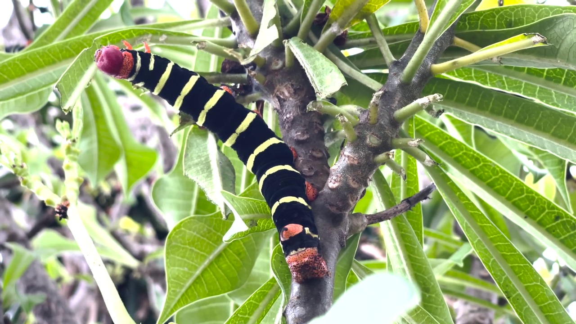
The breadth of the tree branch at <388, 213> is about 0.4 cm.
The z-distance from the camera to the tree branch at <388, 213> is 32.1 cm.
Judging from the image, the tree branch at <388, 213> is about 3.9 cm long.
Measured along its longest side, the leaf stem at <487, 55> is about 4.6 cm.
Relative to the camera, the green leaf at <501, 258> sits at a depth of 37.7 cm.
